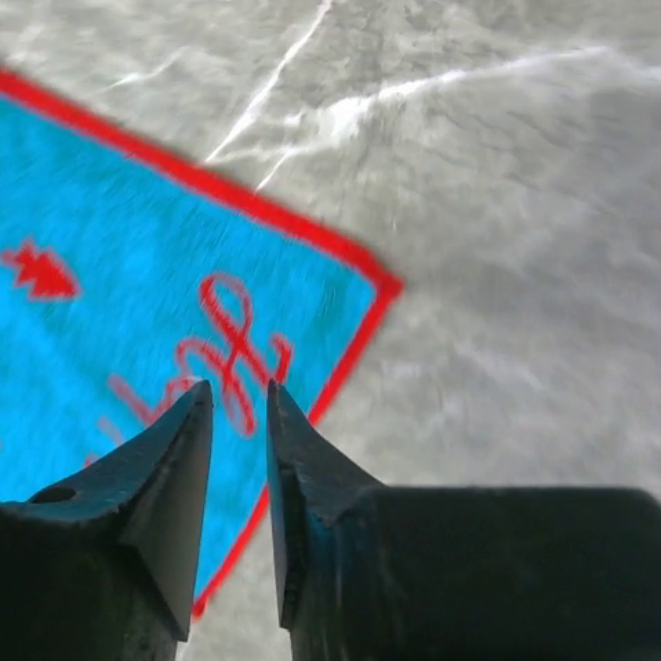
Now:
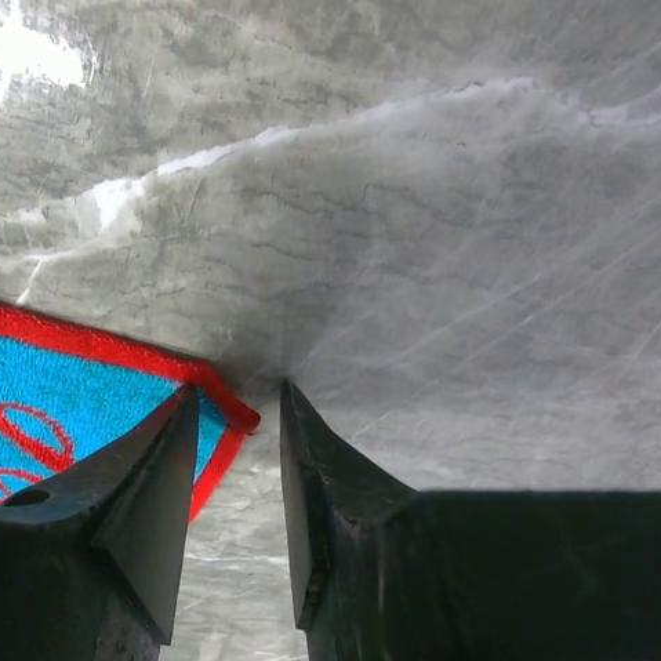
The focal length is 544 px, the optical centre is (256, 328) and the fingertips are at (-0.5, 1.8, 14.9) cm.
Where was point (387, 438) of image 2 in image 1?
[492, 338]
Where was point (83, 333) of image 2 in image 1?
[293, 214]
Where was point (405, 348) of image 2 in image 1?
[515, 246]
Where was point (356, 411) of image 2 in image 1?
[473, 307]
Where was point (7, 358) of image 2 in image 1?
[233, 232]
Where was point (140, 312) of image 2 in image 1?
[338, 200]
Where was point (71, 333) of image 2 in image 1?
[284, 213]
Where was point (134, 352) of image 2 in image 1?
[324, 233]
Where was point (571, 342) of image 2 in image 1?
[638, 251]
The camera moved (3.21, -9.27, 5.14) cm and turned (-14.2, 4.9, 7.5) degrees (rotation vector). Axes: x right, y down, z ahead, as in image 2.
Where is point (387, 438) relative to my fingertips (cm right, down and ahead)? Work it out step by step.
In image 1: (492, 338)
Lens distortion: small
With the camera's turn undone = (492, 338) rotated by (14.2, -4.9, -7.5) degrees = (436, 175)
Parallax in y = 175 − 438 = -263 px
Pixels from centre = 175 − 328 = -153 px
Depth = (focal length × move down − pixels from centre × move ahead) / parallax = (544 × (-9.27) − (-153) × 5.14) / (-263) = (-5042.88 − (-786.42)) / (-263) = -4256.46 / (-263) = 16.2 cm
Right of the camera = (x − centre x) × depth / focal length = (387 − 256) × 16.2 / 544 = 3.9 cm
Down from the camera = (y − centre y) × depth / focal length = (438 − 328) × 16.2 / 544 = 3.3 cm
From the fingertips = (right, down, depth) − fingertips = (3.9, 3.3, 16.2) − (-0.5, 1.8, 14.9) = (4.4, 1.5, 1.3) cm
Is that point where the fingertips would close? no
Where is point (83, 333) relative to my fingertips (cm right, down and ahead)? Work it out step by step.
In image 1: (293, 214)
Lens distortion: small
With the camera's turn undone = (293, 214) rotated by (14.2, -4.9, -7.5) degrees = (222, 62)
Parallax in y = 62 − 333 = -271 px
Pixels from centre = 62 − 328 = -266 px
Depth = (focal length × move down − pixels from centre × move ahead) / parallax = (544 × (-9.27) − (-266) × 5.14) / (-271) = (-5042.88 − (-1367.24)) / (-271) = -3675.64 / (-271) = 13.6 cm
Right of the camera = (x − centre x) × depth / focal length = (83 − 256) × 13.6 / 544 = -4.3 cm
Down from the camera = (y − centre y) × depth / focal length = (333 − 328) × 13.6 / 544 = 0.1 cm
From the fingertips = (right, down, depth) − fingertips = (-4.3, 0.1, 13.6) − (-0.5, 1.8, 14.9) = (-3.8, -1.7, -1.3) cm
Is that point where the fingertips would close? no
